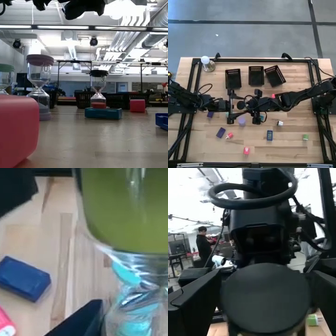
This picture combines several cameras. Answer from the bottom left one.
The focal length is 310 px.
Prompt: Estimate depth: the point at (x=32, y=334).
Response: 34 centimeters

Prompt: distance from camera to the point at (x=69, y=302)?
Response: 36 centimeters

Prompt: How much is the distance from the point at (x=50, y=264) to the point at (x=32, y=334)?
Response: 10 centimeters

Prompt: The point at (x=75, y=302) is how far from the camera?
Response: 36 centimeters

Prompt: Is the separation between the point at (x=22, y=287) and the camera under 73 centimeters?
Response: yes

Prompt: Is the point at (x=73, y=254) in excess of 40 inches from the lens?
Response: no

